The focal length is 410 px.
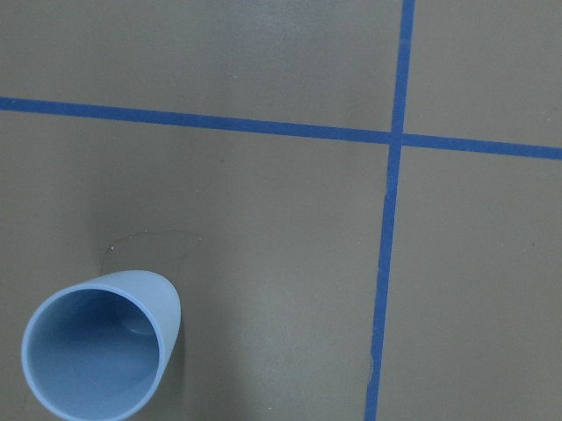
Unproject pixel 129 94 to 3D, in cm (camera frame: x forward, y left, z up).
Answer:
(31.7, 11.9, 9.0)

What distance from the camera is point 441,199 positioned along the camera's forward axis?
33.3cm

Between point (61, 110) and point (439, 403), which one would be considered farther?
point (439, 403)

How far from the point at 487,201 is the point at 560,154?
0.073m

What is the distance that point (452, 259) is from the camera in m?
0.337

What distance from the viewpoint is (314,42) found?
1.053 feet

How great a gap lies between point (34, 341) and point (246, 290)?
150 mm

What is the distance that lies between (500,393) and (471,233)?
142 millimetres

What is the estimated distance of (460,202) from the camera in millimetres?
334

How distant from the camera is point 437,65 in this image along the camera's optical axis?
1.070 ft

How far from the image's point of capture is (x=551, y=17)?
1.076 feet

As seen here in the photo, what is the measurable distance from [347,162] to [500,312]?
0.601 feet

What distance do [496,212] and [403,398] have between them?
175 mm

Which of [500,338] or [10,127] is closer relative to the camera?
[10,127]

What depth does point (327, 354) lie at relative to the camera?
339 mm

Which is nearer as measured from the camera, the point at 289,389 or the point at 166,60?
the point at 166,60

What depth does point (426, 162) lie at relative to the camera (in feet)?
1.087

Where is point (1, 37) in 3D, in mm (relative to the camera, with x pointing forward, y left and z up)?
(309, 215, 132)

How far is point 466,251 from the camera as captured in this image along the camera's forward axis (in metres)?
0.338

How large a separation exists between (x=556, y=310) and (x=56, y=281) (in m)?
0.416

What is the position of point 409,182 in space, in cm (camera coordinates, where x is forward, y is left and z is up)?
(33.1, -10.5, 2.2)
